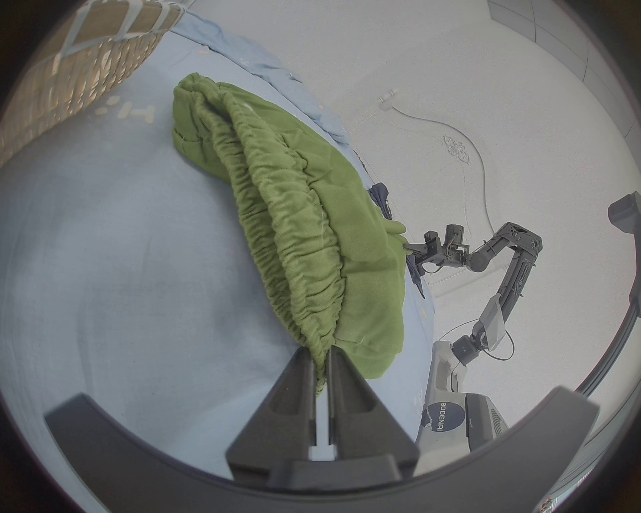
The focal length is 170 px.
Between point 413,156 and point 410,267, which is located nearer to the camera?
point 410,267

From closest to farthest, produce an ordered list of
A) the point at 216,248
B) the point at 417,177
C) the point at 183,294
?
the point at 183,294
the point at 216,248
the point at 417,177

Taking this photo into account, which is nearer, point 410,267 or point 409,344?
point 409,344

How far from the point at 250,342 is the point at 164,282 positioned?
1.96 inches

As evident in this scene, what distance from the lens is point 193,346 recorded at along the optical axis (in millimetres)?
58

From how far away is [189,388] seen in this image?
4.7cm

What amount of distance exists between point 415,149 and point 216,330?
1.233 meters

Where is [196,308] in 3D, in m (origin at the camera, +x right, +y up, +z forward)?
(-0.056, -0.023, 0.066)

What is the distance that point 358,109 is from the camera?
3.774 feet

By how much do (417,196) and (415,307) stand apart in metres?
0.736

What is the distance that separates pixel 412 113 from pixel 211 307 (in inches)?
56.27

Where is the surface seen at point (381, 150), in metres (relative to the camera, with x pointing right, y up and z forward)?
(0.405, 0.712, 1.012)

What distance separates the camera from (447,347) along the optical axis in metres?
0.434

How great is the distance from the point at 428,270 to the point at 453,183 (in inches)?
19.77

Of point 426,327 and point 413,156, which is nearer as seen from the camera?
point 426,327

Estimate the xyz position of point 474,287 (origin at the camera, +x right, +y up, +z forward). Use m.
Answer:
(0.783, -0.152, 0.691)

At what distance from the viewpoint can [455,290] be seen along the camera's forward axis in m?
0.749

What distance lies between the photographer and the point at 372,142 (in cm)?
105.0

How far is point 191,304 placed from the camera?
0.065 meters

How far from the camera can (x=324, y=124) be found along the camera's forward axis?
64.4 cm

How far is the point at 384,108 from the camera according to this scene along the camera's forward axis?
0.985 metres

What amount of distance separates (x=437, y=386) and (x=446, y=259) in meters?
0.333

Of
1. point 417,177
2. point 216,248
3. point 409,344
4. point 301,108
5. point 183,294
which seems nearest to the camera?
point 183,294
